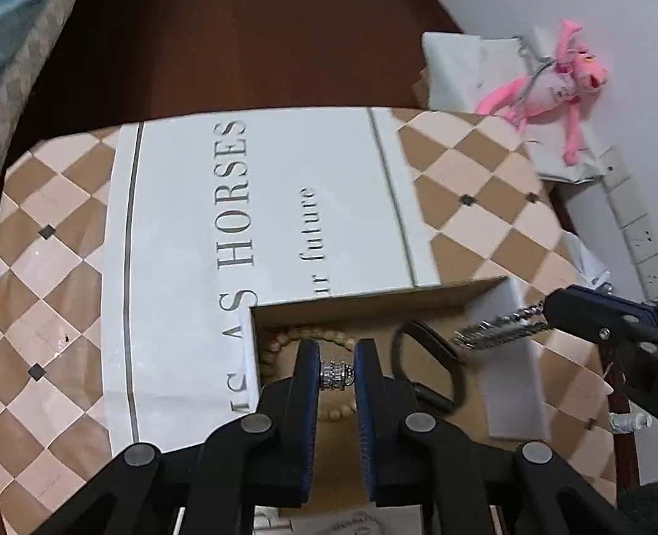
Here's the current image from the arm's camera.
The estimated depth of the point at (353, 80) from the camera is 0.996 meters.
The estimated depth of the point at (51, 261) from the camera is 0.257 meters.
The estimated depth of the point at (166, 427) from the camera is 0.236 meters.
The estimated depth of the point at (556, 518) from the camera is 0.045 meters.
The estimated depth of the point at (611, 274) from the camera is 0.727 meters.
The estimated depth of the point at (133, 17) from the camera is 0.971 meters.
